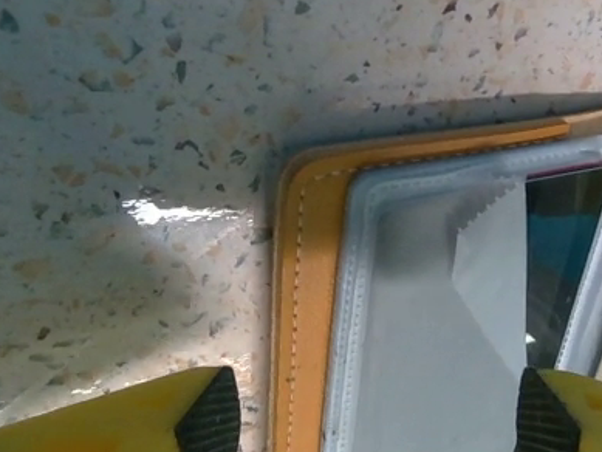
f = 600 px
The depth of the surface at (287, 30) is 3.4 in.
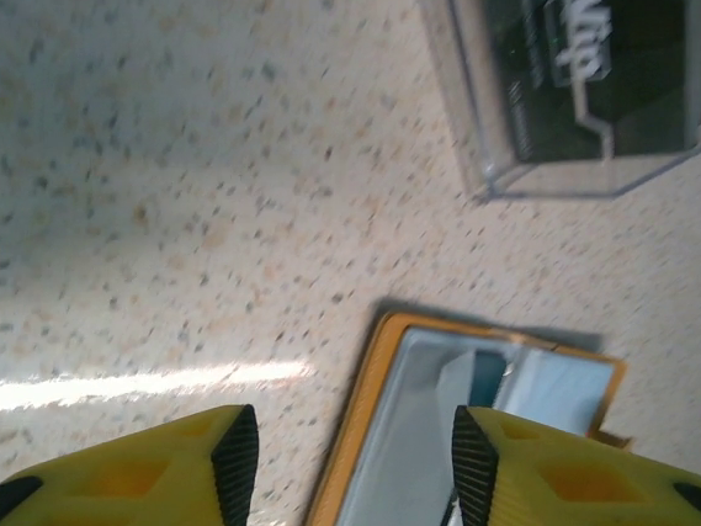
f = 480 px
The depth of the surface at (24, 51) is 4.1 in.
